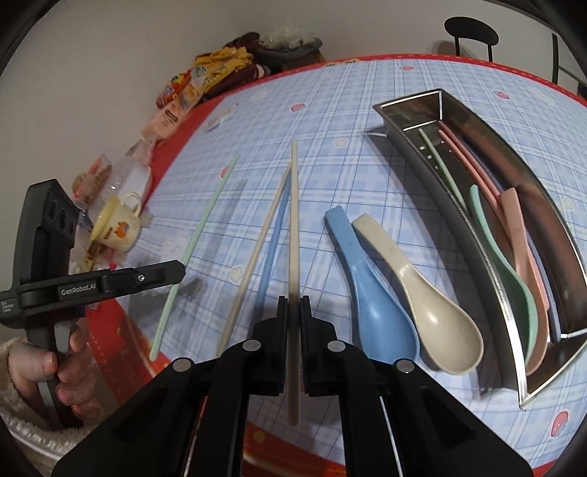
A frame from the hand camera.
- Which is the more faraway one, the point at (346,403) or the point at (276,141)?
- the point at (276,141)
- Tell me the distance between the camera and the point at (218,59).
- 28.0in
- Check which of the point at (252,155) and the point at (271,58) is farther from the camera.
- the point at (271,58)
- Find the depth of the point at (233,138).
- 14.6in
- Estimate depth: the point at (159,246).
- 12.5in
